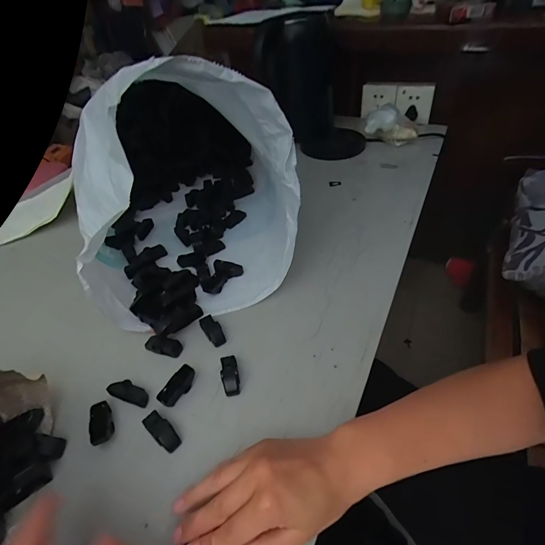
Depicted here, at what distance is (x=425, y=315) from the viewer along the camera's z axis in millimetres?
1068

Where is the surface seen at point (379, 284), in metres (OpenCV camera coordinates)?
(0.148, 0.016, 0.478)

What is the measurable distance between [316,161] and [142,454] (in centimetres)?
63.7

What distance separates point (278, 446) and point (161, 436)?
0.122 metres

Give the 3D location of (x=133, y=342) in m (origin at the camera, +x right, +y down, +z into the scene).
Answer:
(-0.176, 0.088, 0.433)

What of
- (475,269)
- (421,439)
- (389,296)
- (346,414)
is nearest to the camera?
(421,439)

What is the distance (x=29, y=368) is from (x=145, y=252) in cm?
22.0

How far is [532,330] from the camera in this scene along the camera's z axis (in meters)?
0.691

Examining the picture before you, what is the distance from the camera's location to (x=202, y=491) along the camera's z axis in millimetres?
284

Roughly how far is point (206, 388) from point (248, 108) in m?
0.325

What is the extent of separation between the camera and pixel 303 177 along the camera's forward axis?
68.1cm

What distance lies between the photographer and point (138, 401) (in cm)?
37.3

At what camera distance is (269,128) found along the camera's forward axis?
1.321 ft

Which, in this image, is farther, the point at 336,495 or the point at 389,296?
the point at 389,296

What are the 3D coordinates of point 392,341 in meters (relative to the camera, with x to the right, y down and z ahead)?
(0.370, 0.213, 1.054)

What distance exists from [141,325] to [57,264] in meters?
0.258

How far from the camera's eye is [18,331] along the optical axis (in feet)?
1.450

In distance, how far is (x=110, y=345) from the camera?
0.435m

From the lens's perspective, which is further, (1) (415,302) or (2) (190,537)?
(1) (415,302)

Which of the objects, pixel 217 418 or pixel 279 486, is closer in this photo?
pixel 279 486

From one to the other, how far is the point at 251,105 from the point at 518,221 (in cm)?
64.6

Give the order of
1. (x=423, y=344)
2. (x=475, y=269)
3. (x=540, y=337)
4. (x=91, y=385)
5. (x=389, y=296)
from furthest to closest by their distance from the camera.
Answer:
(x=475, y=269) > (x=423, y=344) > (x=540, y=337) > (x=389, y=296) > (x=91, y=385)

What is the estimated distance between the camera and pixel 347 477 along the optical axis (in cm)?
27.1
